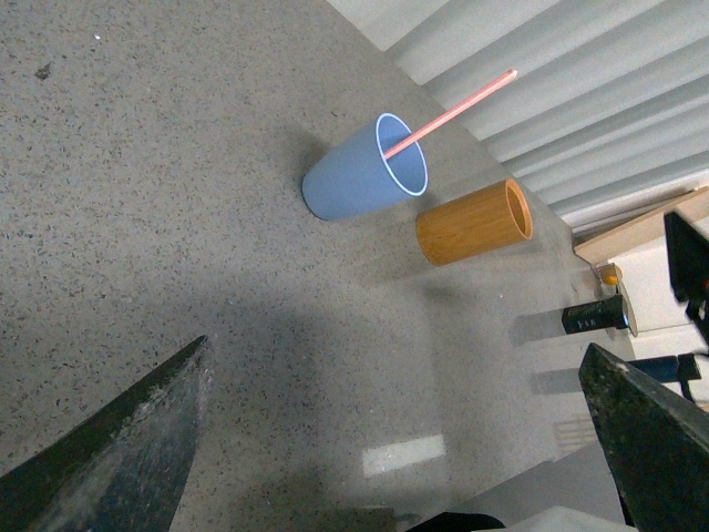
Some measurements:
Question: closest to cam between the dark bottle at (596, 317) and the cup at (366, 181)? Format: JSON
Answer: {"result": "cup"}

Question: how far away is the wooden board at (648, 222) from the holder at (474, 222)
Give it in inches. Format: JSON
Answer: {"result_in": 38.0}

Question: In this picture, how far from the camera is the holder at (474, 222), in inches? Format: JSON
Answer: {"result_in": 21.3}

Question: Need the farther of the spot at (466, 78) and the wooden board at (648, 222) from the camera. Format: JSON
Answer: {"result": "wooden board at (648, 222)"}

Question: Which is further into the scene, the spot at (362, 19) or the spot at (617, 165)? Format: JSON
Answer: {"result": "spot at (617, 165)"}

